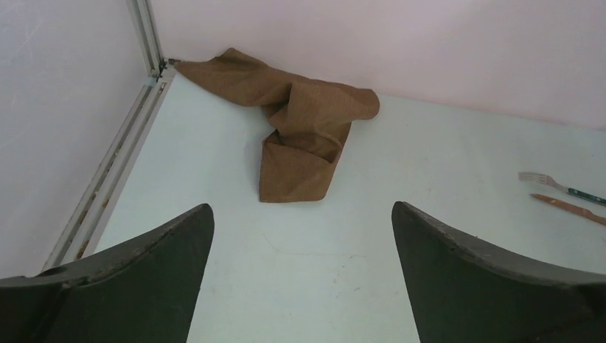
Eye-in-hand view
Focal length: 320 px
Depth of the surface at <207, 32> from the viewer? Report lengths in centimeters.
Answer: about 63.9 cm
From this vantage point, how far off is the surface at <161, 127>? Report lengths in centimeters.
Answer: about 57.5 cm
Need depth of the surface at <433, 187> from the camera. Report lengths in centimeters.
Answer: about 59.0 cm
